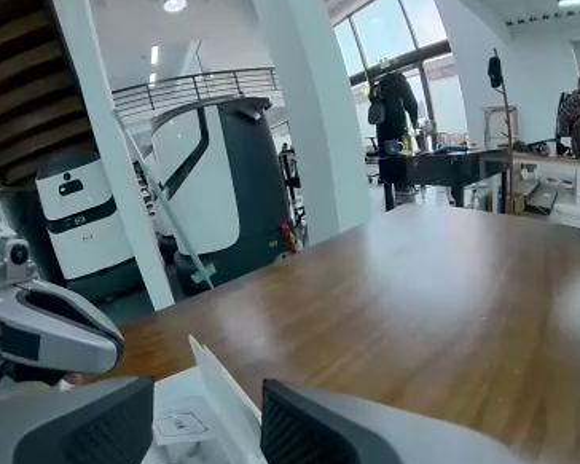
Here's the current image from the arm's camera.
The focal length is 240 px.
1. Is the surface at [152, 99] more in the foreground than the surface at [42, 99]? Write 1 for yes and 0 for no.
0
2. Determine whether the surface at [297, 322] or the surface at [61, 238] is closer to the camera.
the surface at [297, 322]
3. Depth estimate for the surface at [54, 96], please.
about 129.1 centimeters
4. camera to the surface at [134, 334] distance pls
about 30.3 centimeters
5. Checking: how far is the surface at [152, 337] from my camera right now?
about 29.5 centimeters
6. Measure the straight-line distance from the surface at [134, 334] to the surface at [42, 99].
about 239.2 centimeters
